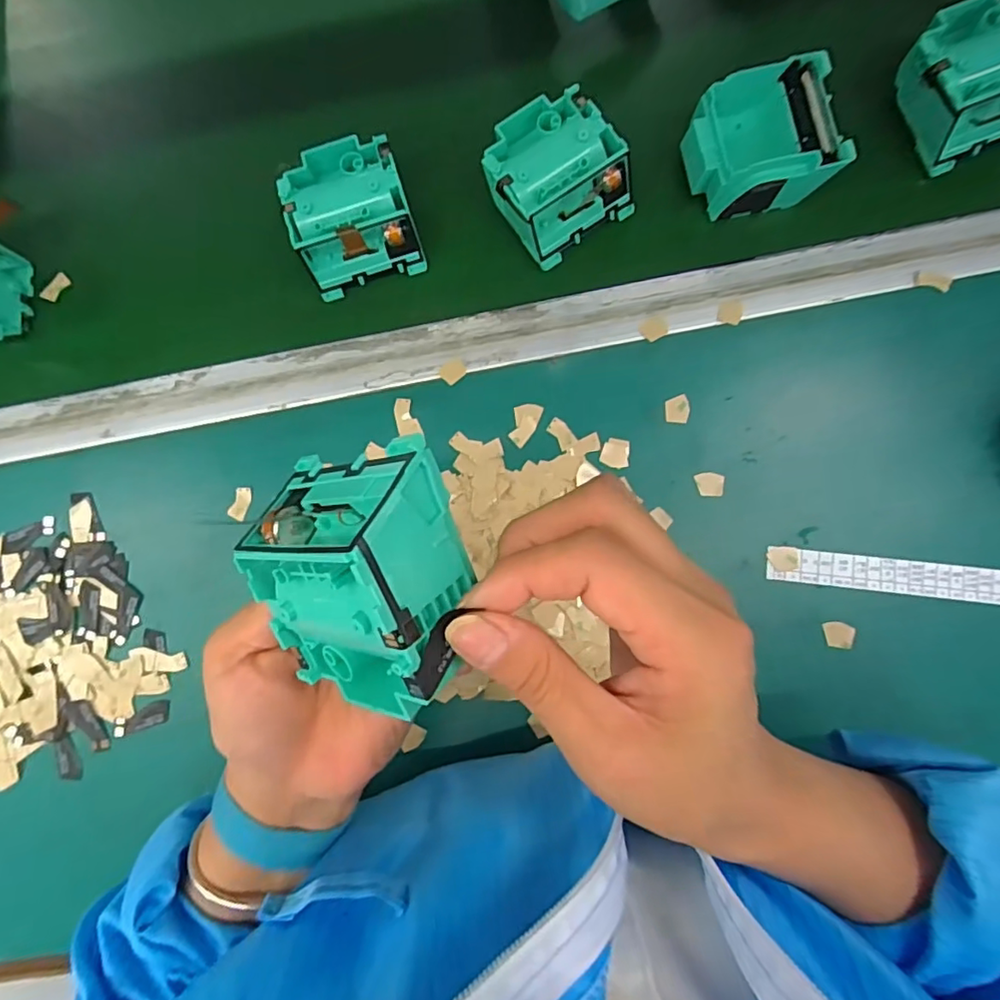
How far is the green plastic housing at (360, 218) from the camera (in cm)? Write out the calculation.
Edges: (318, 145), (362, 285)
True span: about 9.4 cm
Span in the image = sqrt((362 - 318)^2 + (285 - 145)^2) = 147 px
Focal length: about 580 px
Depth = focal length * true span / span in the image = 580 * 9.4 / 147 = 37.1 cm
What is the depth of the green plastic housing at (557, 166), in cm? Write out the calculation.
Edges: (536, 97), (618, 222)
True span: about 9.4 cm
Span in the image = sqrt((618 - 536)^2 + (222 - 97)^2) = 149 px
Depth = focal length * true span / span in the image = 580 * 9.4 / 149 = 36.6 cm
